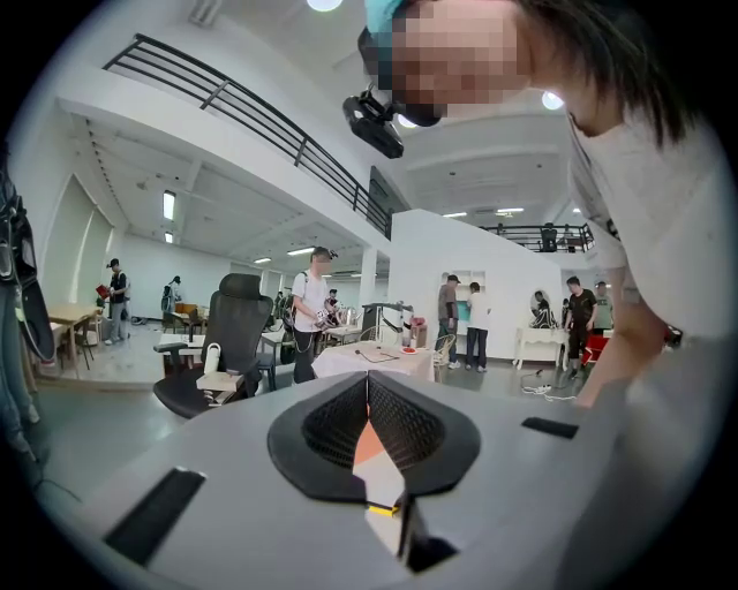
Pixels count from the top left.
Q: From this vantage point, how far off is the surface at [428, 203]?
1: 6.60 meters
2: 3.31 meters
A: 1
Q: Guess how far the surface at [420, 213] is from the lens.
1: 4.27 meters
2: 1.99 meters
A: 1
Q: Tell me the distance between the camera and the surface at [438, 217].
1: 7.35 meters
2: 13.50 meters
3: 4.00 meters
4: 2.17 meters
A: 3
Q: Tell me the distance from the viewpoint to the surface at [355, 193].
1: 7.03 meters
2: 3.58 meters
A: 2
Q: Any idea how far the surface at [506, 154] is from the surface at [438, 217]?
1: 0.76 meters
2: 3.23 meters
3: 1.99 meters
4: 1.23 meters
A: 2
